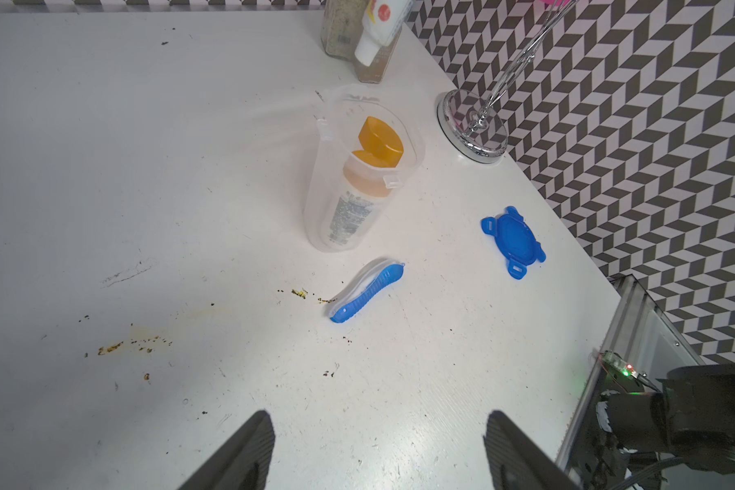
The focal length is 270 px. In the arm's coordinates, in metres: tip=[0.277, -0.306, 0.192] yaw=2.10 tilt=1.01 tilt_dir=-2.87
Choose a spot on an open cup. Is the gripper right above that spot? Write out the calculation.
Open cup: at (333, 213)
Where the gripper would land: (292, 417)
Offset right in the image ≈ 0.008 m
Offset up in the image ≈ 0.155 m
Image right, in the arm's axes = (cos(yaw), sin(yaw)) = (cos(2.10), sin(2.10)) = (-0.505, 0.863)
Image up, in the arm's axes = (-sin(yaw), cos(yaw)) = (-0.863, -0.505)
Move = offset right × image right + offset up × image up = 0.008 × (-0.505, 0.863) + 0.155 × (-0.863, -0.505) = (-0.138, -0.071) m
Goal = tip + move = (0.277, -0.306) + (-0.138, -0.071) = (0.139, -0.377) m
Length of the move = √((-0.138)² + (-0.071)²) = 0.155 m
Lined up (within 0.02 m)? 0.155 ≥ 0.02, so no
